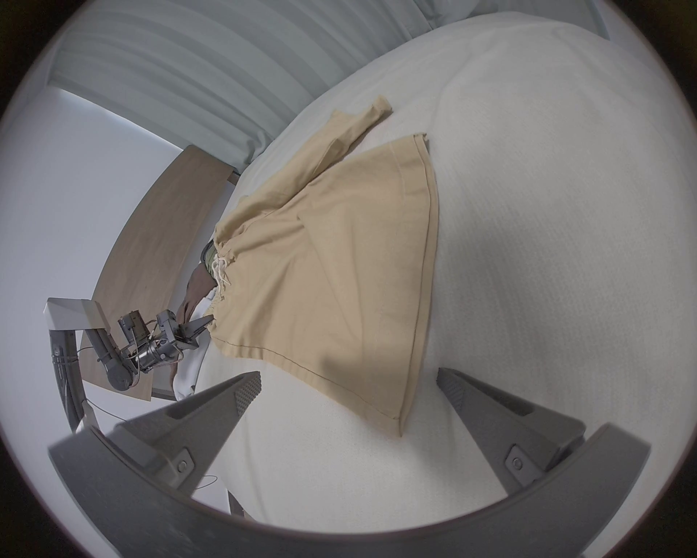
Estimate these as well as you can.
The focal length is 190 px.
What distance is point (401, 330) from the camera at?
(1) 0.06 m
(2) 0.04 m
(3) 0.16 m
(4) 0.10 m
(4) 0.10 m
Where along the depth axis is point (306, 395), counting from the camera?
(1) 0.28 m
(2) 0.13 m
(2) 0.13 m
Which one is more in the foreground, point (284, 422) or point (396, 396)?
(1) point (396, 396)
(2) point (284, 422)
(1) point (396, 396)
